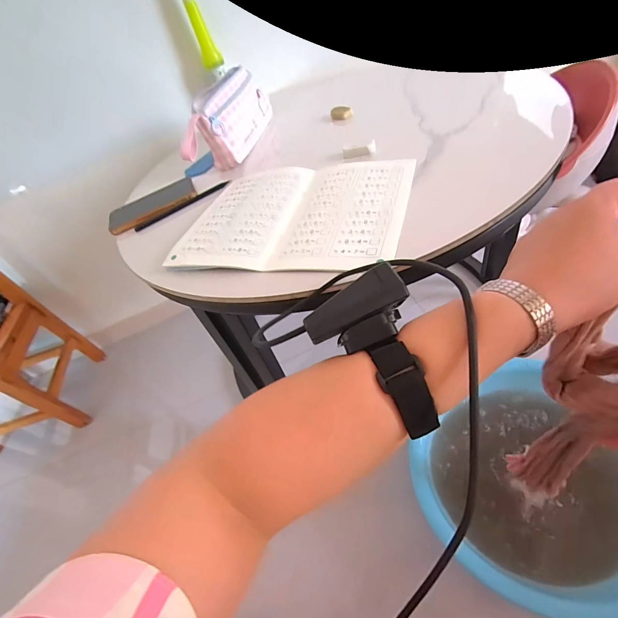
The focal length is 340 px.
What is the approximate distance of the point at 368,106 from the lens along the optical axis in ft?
2.066

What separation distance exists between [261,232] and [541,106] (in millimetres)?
420

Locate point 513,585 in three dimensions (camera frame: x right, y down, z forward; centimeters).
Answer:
(25.5, 34.6, 38.4)

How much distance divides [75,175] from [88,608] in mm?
1214

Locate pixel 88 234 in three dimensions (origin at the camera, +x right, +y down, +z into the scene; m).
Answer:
(-0.681, -0.224, 1.096)

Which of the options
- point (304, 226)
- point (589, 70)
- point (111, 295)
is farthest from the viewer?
point (111, 295)

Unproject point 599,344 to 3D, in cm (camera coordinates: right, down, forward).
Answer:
(28.6, 3.6, 32.4)

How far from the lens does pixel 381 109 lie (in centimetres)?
61.2

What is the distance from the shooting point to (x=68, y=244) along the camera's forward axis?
3.485 ft

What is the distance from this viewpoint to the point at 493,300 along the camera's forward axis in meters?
0.200

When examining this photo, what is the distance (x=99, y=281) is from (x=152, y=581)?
1.163 metres

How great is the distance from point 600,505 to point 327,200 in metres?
0.596

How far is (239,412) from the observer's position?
211mm

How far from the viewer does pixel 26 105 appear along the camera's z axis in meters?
0.949

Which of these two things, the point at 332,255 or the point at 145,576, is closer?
the point at 145,576

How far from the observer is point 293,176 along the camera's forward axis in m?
0.499

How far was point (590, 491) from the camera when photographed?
47.6 cm

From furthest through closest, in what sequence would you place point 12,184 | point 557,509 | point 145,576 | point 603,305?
point 12,184
point 557,509
point 603,305
point 145,576

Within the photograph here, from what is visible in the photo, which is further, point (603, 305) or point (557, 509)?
point (557, 509)

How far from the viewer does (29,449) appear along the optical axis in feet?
3.679

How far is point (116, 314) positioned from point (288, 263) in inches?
39.40

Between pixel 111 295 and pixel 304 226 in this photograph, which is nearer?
pixel 304 226

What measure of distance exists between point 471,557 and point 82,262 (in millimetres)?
1224
